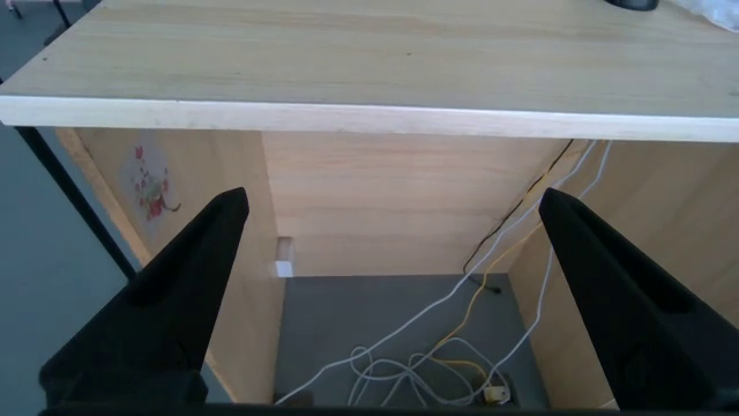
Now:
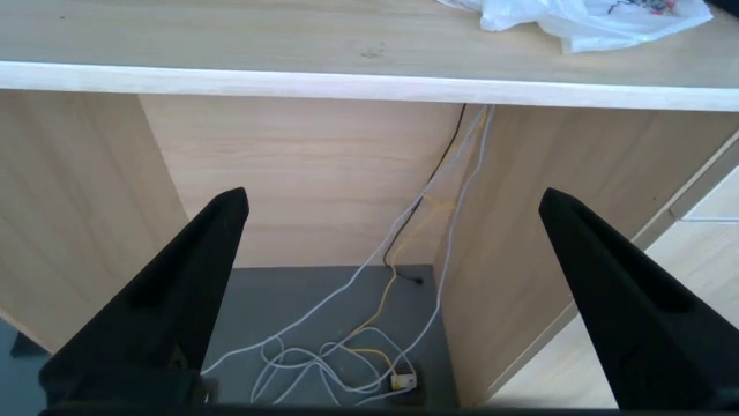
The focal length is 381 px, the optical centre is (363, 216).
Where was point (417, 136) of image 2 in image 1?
[526, 148]
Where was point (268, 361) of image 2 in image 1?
[359, 372]
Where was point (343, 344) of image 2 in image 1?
[431, 356]
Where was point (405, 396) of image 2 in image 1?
[497, 407]
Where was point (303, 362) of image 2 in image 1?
[394, 373]
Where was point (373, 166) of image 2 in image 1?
[475, 178]
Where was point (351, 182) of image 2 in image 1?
[449, 193]
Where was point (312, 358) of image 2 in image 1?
[403, 370]
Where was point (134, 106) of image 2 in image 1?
hidden
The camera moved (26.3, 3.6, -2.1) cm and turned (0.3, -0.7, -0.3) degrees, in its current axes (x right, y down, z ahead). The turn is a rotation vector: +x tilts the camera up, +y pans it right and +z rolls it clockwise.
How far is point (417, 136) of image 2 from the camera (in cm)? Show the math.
Match in image 1: (526, 148)
Lens distortion: small
With the camera's turn undone = (526, 148) rotated by (-0.3, 0.7, 0.3) degrees = (532, 151)
Shift in x = 532 − 417 = 115 px
Pixels from centre = 532 − 363 = 169 px
Depth = (focal length × move right − pixels from centre × move ahead) ÷ shift = (381 × 26.3 − 169 × (-2.1)) ÷ 115 = (10020.3 − (-354.9)) ÷ 115 = 10375.2 ÷ 115 = 90.2 cm
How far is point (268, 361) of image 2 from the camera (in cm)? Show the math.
Match in image 1: (359, 372)
Lens distortion: small
With the camera's turn undone = (359, 372) rotated by (-0.3, 0.7, 0.3) degrees = (363, 374)
Shift in x = 363 − 268 = 95 px
Pixels from centre = 363 − 363 = 0 px
Depth = (focal length × move right − pixels from centre × move ahead) ÷ shift = (381 × 26.3 − 0 × (-2.1)) ÷ 95 = (10020.3 − 0) ÷ 95 = 10020.3 ÷ 95 = 105.5 cm
